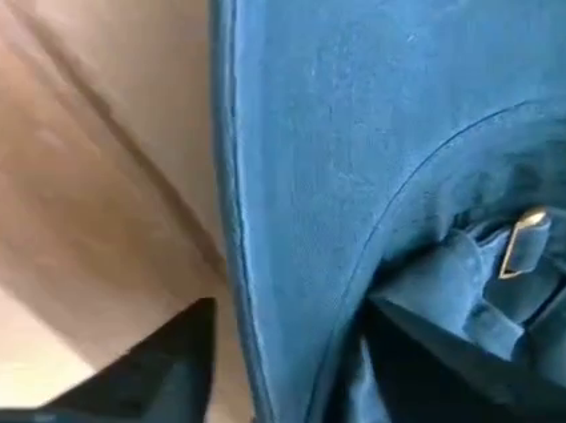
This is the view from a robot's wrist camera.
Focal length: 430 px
lateral/vertical alignment correction for the brass buckle at column 533, row 217
Answer in a sentence.
Answer:
The gripper is lined up with the brass buckle at column 533, row 217 once it moves 6.6 cm to the right and 2.0 cm up.
